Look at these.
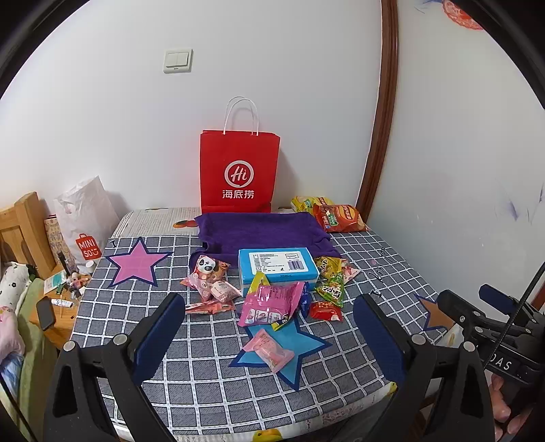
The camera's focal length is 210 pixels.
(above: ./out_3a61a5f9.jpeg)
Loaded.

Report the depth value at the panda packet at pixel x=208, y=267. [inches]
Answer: 15.2
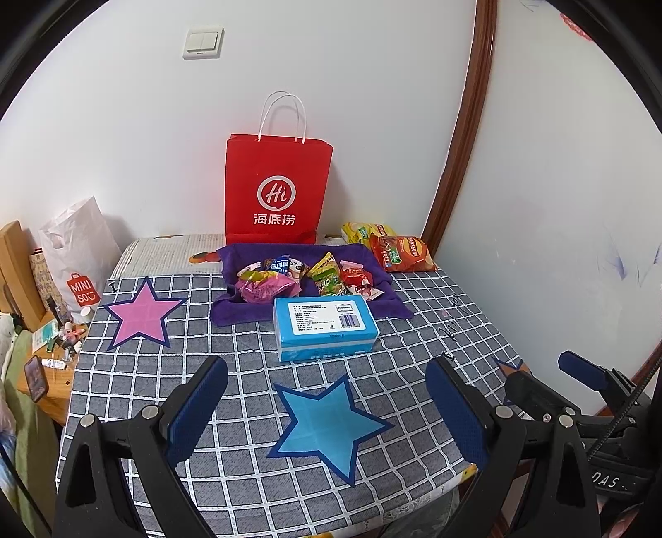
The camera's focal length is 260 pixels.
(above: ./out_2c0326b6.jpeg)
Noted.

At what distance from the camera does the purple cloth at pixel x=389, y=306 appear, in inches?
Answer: 19.4
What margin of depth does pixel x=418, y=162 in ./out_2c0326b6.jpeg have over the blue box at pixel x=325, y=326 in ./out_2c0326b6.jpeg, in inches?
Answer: 13.0
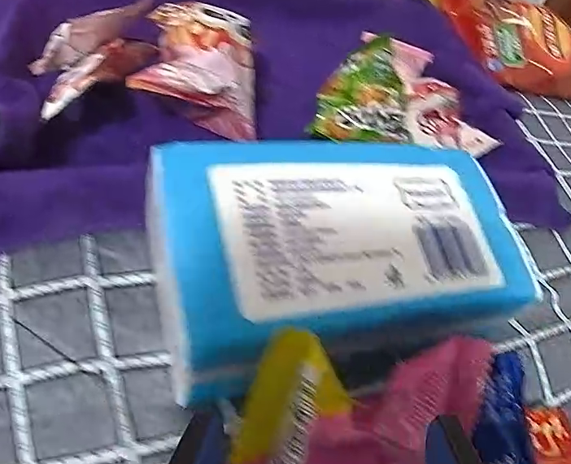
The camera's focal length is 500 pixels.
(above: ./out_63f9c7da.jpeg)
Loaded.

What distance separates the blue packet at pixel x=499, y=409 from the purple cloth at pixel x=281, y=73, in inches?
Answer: 9.9
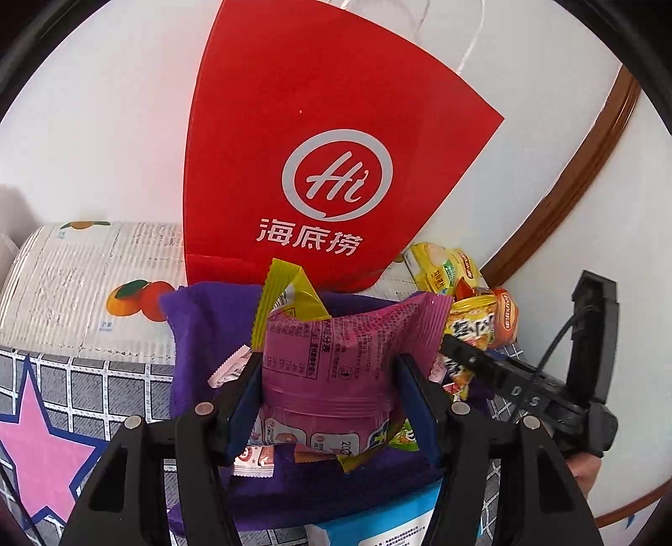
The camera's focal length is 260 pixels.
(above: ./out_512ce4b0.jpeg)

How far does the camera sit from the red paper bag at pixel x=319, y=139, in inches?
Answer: 5.8
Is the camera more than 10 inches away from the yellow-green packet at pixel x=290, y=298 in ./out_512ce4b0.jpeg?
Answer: No
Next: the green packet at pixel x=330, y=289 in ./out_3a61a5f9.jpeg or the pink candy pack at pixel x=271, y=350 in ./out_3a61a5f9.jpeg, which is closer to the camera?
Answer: pink candy pack
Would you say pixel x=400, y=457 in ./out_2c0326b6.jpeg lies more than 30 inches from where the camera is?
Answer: No
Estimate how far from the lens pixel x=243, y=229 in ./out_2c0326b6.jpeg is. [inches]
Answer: 22.0
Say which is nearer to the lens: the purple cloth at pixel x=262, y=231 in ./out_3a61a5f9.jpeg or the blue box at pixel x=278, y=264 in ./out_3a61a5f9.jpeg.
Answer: blue box
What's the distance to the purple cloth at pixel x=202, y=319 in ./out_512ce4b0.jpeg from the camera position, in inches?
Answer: 7.8
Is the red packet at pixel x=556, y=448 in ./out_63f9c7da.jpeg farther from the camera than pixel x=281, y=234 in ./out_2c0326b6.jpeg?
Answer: No
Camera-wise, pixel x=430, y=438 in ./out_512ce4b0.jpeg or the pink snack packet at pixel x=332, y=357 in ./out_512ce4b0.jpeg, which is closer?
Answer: pixel x=430, y=438 in ./out_512ce4b0.jpeg
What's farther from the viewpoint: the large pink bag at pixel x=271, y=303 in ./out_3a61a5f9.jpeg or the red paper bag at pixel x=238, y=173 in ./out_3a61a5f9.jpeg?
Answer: red paper bag
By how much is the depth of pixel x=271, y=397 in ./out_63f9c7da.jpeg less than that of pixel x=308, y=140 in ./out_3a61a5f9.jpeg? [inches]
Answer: 22.3
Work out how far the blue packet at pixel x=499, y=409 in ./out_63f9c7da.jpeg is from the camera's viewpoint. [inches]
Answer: 6.5
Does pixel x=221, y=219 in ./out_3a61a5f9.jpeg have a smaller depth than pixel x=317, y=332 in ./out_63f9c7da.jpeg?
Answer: No
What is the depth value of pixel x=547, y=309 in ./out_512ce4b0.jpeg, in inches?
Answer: 19.2
